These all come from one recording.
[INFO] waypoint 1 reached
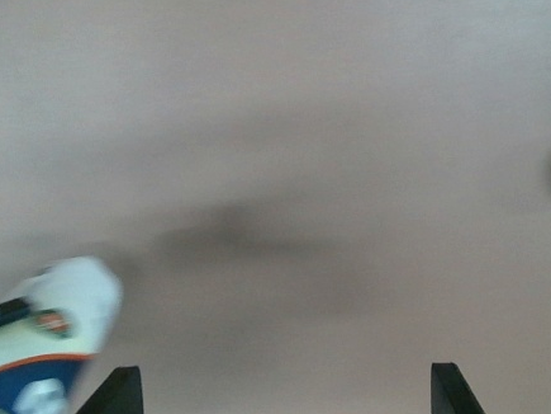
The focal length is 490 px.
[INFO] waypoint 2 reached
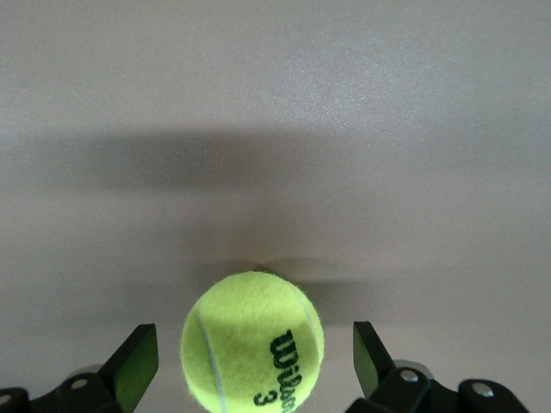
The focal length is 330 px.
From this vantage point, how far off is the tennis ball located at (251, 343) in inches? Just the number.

5.4

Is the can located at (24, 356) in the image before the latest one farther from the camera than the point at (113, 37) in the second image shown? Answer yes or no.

yes

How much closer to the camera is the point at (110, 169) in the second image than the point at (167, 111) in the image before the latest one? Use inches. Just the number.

11.7

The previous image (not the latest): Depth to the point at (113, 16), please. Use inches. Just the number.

17.8

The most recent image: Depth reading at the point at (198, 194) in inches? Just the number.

6.9

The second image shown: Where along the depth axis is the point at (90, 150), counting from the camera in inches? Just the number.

6.7

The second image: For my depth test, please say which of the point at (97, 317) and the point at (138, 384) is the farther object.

point at (97, 317)

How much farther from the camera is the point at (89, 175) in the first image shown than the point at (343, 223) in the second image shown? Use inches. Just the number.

12.8

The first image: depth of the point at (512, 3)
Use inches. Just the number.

15.0

